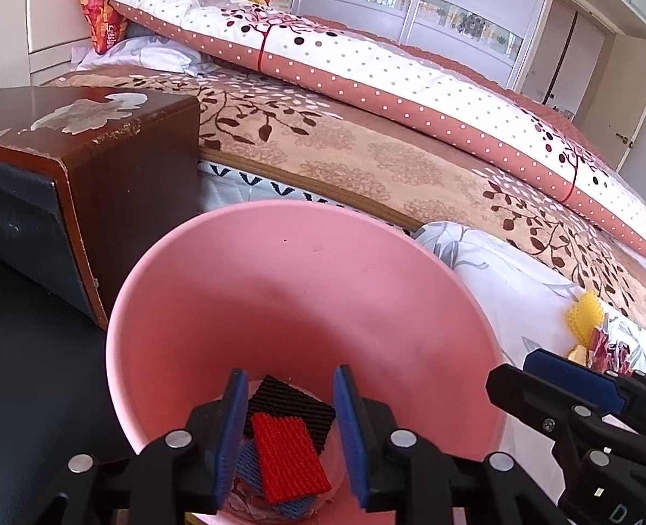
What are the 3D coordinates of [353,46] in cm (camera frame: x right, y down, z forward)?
(6.0, -37.1, 48.6)

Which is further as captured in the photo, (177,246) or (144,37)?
(144,37)

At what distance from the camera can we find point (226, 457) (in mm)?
71

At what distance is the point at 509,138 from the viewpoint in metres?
0.491

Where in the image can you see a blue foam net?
[249,468]

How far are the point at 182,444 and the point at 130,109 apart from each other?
0.288 metres

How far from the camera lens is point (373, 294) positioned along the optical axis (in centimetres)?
27.5

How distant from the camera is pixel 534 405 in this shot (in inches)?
3.88

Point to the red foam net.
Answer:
(289, 457)

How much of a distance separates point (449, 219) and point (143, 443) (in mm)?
361

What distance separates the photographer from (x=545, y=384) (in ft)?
0.333

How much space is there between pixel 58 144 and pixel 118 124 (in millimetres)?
53

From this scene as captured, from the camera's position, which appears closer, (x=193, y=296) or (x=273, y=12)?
(x=193, y=296)

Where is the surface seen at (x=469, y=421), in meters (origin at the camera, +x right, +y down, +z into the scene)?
(0.093, 0.094, 0.174)

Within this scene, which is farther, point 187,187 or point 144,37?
point 144,37

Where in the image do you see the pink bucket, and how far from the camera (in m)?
(203, 312), 0.232 m

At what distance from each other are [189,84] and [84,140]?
35.7cm

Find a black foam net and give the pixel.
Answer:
(289,408)

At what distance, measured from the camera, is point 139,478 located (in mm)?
54

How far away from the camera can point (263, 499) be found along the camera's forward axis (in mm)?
246

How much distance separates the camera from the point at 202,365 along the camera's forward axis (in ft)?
0.826

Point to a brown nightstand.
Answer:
(89, 161)
